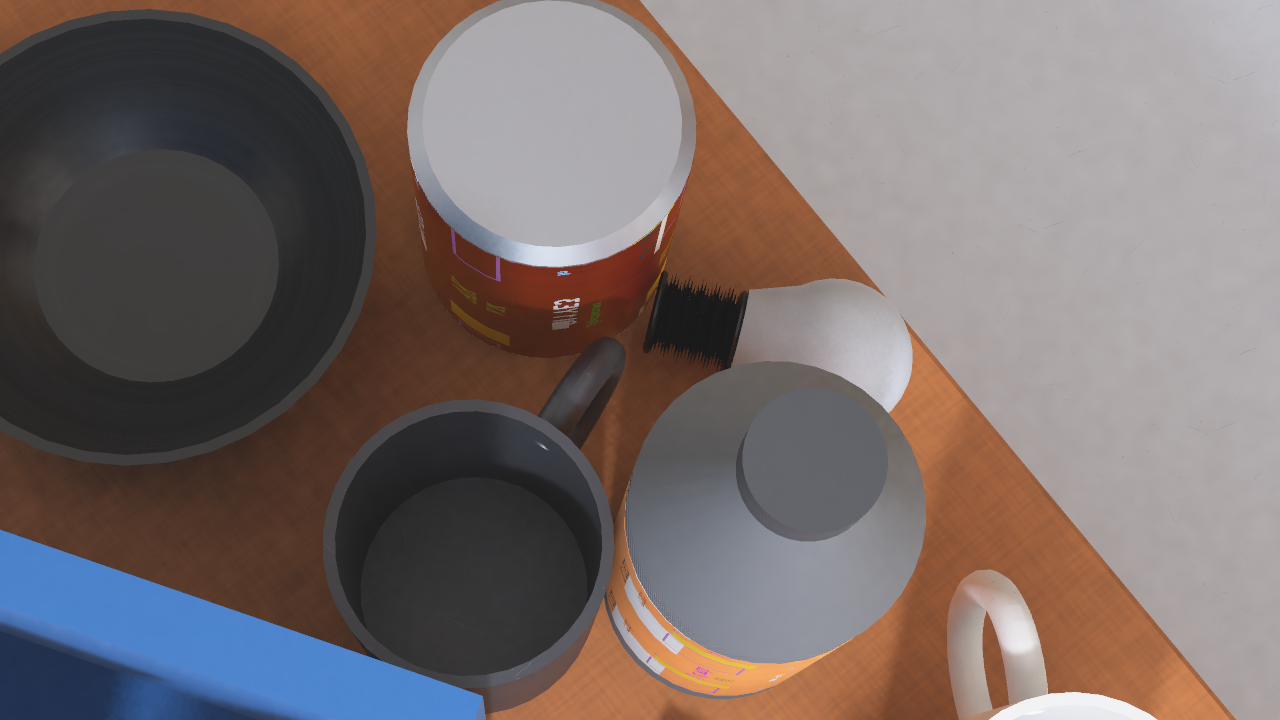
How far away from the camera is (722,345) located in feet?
2.017

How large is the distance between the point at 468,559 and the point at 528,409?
4.9 centimetres

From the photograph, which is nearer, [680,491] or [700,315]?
[680,491]

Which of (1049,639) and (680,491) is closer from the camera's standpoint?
(680,491)

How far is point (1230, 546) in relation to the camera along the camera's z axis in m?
1.323

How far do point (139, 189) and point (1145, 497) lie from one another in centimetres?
84.0

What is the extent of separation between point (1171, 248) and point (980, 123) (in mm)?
146

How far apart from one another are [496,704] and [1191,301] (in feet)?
2.871

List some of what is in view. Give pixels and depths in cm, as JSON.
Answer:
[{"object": "bulb", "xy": [790, 330], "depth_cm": 60.6}, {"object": "bottle", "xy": [762, 529], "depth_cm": 45.5}]

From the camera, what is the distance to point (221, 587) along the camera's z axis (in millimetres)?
620

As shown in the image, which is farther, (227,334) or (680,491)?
(227,334)

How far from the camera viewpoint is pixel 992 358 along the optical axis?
134.1 centimetres

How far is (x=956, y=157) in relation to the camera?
137.0cm

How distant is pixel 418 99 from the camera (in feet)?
1.782

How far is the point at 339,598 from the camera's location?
0.521 metres

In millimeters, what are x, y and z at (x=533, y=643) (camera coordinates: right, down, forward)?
(-31, 82, 618)

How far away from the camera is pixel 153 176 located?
2.106 feet

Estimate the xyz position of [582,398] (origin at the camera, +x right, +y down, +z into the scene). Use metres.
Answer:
(-0.015, 0.010, 0.550)
